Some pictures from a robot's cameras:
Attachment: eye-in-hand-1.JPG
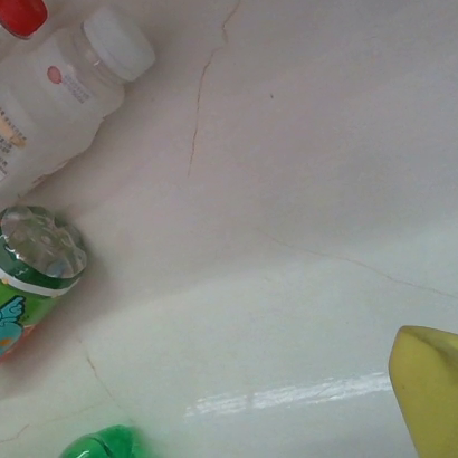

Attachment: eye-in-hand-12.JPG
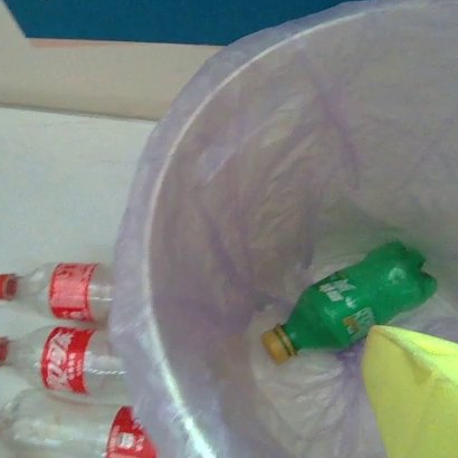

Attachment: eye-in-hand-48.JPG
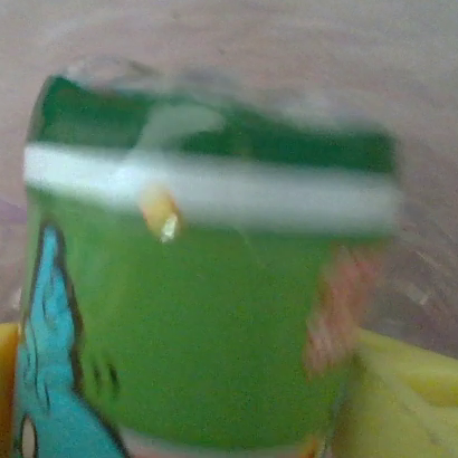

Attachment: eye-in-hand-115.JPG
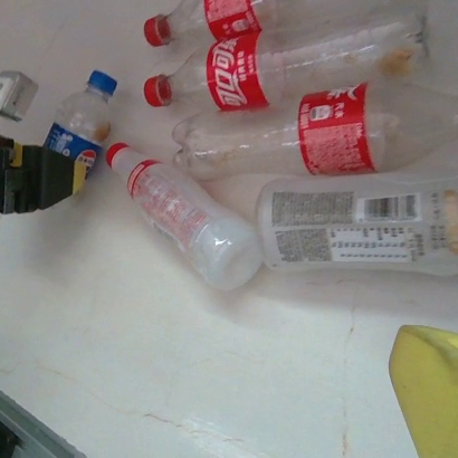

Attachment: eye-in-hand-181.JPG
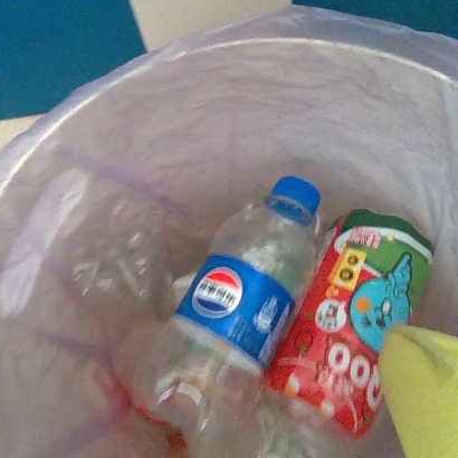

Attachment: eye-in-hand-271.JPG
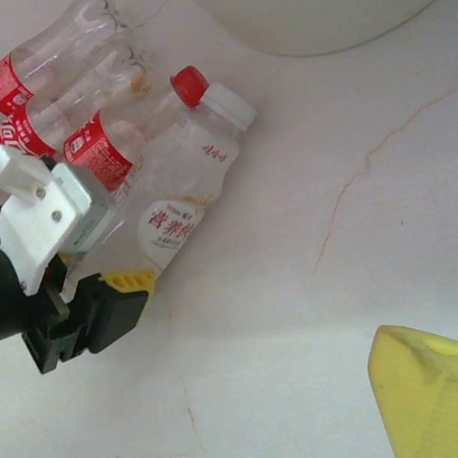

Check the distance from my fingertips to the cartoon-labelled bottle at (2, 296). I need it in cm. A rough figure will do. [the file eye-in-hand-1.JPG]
About 18 centimetres straight-line.

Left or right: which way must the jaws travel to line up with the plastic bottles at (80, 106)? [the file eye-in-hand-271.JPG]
That's left.

